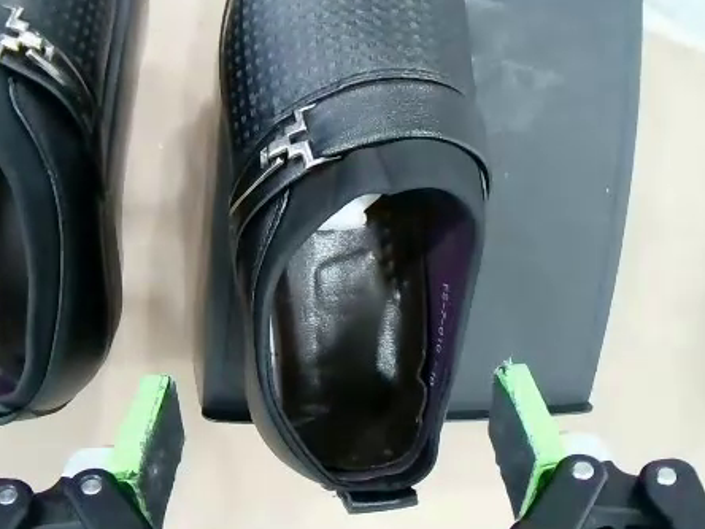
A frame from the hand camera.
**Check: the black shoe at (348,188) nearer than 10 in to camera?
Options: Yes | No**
Yes

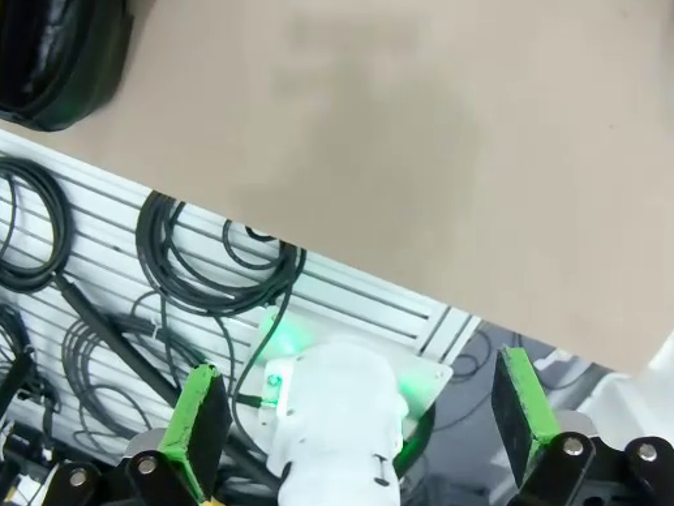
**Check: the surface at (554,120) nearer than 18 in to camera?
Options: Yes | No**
Yes

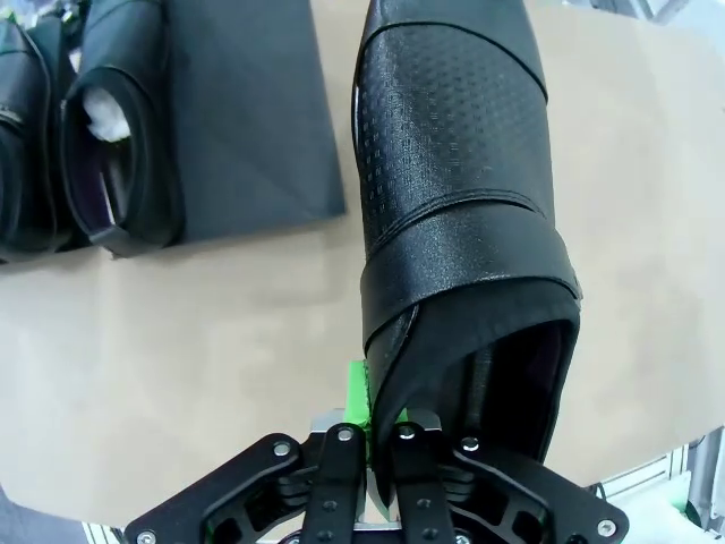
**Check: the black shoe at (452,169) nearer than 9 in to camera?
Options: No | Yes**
Yes

